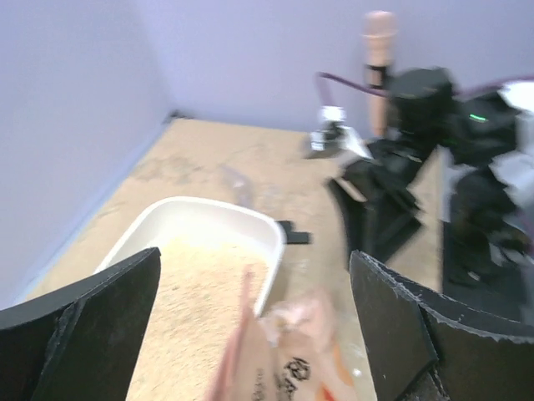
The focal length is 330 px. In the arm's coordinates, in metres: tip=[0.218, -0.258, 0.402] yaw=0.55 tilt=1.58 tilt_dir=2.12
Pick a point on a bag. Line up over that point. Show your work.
Bag: pixel (282, 357)
Where the gripper would land: below the image
Gap right in the image ≈ -0.015 m
Gap up in the image ≈ 0.033 m
Image right, in the arm's axes = (cos(yaw), sin(yaw)) = (cos(0.55), sin(0.55)) = (0.853, 0.523)
Image up, in the arm's axes = (-sin(yaw), cos(yaw)) = (-0.523, 0.853)
Move = gap right × image right + gap up × image up = -0.015 × (0.853, 0.523) + 0.033 × (-0.523, 0.853) = (-0.030, 0.020) m
New position = tip + move = (0.218, -0.258) + (-0.030, 0.020) = (0.188, -0.238) m
Length of the move = √((-0.030)² + 0.020²) = 0.036 m
Lined up before the move (within 0.02 m)? 0.036 ≥ 0.02, so no
